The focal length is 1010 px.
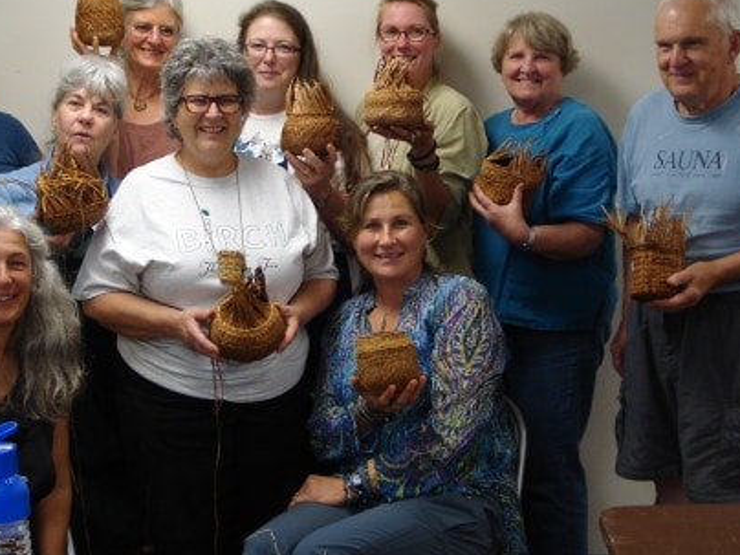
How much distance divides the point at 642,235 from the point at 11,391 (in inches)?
55.3

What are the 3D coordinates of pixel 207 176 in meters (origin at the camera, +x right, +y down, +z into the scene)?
(-0.38, -0.24, 2.33)

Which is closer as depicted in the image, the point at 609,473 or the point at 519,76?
the point at 519,76

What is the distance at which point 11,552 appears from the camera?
1346 millimetres

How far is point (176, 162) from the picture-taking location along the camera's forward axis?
2.35 metres

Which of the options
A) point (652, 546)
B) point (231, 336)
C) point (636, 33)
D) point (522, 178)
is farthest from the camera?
point (636, 33)

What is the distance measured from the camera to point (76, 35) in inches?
111

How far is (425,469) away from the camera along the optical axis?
2.29 metres

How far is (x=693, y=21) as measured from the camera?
2346 millimetres

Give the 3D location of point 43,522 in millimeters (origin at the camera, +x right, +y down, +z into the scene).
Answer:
(-652, 490, 1979)

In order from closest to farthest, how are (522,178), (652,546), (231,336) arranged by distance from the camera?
(652,546) < (231,336) < (522,178)

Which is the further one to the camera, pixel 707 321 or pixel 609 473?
pixel 609 473

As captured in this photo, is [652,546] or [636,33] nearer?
[652,546]

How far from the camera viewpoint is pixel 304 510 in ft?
7.54

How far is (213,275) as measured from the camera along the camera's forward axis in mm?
2247

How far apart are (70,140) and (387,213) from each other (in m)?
0.80

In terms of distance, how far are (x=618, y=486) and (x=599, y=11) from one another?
1.48 m

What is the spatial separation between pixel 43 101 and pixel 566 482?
6.43 feet

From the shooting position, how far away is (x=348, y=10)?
10.00 feet

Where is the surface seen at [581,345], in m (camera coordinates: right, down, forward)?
(0.57, 0.18, 2.74)

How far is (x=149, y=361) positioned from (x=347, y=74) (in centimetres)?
121

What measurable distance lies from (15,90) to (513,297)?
1.68 meters

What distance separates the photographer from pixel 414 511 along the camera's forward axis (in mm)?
2239
